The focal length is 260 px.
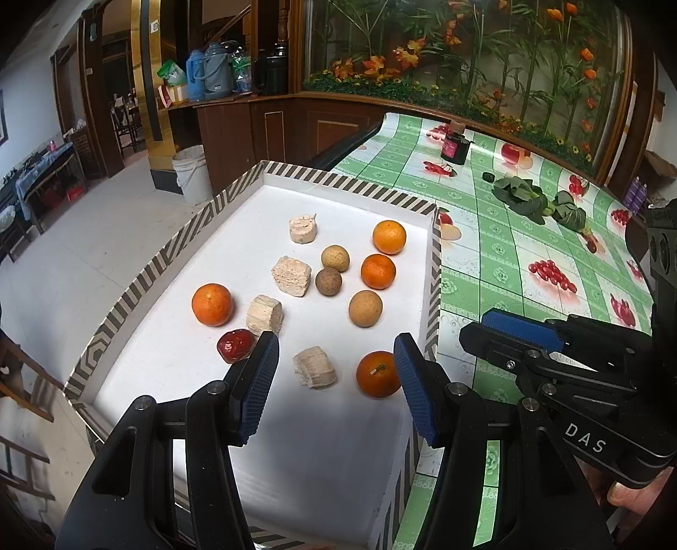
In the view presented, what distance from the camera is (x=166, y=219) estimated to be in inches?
60.75

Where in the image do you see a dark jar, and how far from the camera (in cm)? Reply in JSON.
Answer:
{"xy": [454, 148], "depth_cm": 45.6}

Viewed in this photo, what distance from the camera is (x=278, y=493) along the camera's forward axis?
0.113 meters

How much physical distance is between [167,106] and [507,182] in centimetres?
194.2

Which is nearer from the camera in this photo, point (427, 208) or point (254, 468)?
point (254, 468)

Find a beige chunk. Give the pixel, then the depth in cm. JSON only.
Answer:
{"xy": [315, 366], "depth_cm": 15.4}

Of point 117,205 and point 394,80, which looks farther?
point 117,205

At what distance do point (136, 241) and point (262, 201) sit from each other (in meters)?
1.681

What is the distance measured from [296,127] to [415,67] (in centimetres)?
73.4

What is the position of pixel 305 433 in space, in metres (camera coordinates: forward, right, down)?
(0.142, -0.019, 0.099)

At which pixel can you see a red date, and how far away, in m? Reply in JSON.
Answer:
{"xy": [235, 345], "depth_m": 0.161}

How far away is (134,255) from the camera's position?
1.300 meters

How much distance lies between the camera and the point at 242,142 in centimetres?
127.9

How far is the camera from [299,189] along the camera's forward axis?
313 mm

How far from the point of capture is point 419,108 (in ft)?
3.322

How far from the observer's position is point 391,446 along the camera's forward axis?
0.138 meters

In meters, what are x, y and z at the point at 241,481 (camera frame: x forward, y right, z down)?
(0.114, -0.057, 0.125)

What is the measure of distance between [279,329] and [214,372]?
0.192 feet

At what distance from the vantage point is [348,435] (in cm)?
14.3

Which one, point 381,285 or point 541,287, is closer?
point 381,285
